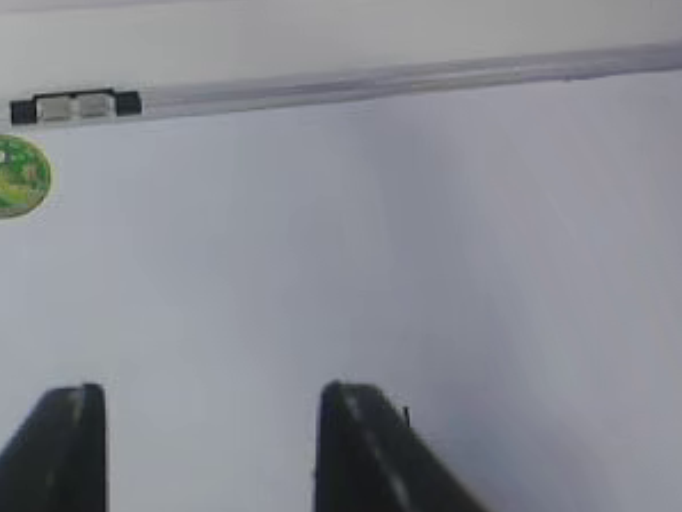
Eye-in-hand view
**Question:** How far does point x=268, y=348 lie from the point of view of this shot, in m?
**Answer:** roughly 0.577 m

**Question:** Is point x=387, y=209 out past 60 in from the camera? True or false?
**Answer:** false

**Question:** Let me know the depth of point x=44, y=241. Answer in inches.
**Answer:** roughly 22.3 in

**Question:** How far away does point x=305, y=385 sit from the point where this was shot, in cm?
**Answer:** roughly 57.4 cm

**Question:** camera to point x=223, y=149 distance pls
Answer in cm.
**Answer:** roughly 62.4 cm

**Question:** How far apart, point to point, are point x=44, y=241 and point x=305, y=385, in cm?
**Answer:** roughly 15.2 cm

